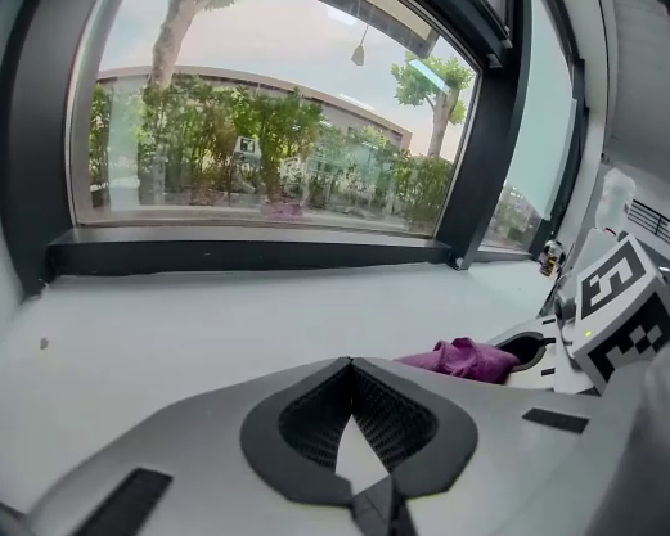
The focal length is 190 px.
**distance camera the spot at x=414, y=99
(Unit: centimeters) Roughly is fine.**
35 centimeters

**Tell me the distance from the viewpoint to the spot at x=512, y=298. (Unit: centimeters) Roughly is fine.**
43 centimeters

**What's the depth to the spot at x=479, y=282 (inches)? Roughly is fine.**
19 inches

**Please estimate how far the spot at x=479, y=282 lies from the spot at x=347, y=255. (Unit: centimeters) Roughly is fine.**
41 centimeters

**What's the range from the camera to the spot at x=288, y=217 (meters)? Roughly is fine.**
0.37 meters

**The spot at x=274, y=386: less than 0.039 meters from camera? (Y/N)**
N

